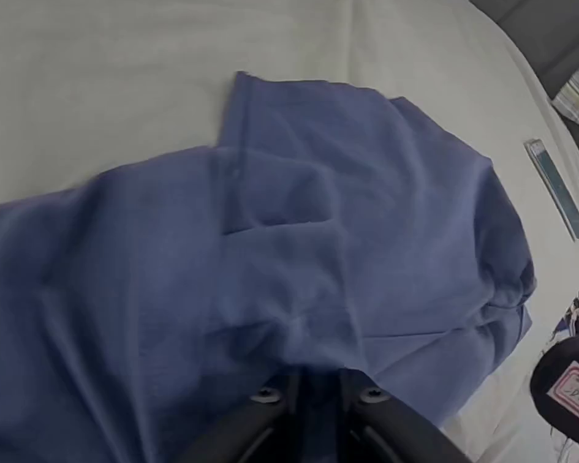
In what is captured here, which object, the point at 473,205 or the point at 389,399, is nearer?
the point at 389,399

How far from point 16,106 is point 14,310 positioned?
0.315 ft

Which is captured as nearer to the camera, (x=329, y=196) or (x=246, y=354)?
(x=246, y=354)

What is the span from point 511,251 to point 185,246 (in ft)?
0.584

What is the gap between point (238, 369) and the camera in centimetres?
11.0

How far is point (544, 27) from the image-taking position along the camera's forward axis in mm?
510

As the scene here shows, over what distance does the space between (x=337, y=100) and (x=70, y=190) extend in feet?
0.521

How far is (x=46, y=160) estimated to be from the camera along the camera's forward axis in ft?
0.412

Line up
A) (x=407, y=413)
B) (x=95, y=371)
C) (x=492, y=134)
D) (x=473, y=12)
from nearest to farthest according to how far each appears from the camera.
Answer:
(x=407, y=413), (x=95, y=371), (x=492, y=134), (x=473, y=12)

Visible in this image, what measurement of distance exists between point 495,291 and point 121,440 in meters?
0.197

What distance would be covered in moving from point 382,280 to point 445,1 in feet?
2.126

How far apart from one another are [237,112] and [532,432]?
1.257 ft

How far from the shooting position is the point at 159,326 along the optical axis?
0.104 meters

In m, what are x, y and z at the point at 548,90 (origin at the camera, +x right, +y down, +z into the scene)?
(0.525, -0.288, 0.543)

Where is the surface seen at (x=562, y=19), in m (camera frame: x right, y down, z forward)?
(0.548, -0.431, 0.472)

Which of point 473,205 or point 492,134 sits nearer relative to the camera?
point 473,205

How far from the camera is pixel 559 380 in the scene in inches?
3.64

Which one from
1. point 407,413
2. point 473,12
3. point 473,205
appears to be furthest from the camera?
point 473,12

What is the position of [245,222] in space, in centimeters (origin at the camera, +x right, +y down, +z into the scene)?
(-1.7, -0.3, 13.2)

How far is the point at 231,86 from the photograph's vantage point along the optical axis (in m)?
0.183

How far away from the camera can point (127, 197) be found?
10.9 cm

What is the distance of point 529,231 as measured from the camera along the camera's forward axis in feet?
1.044

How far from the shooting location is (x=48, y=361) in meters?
0.093
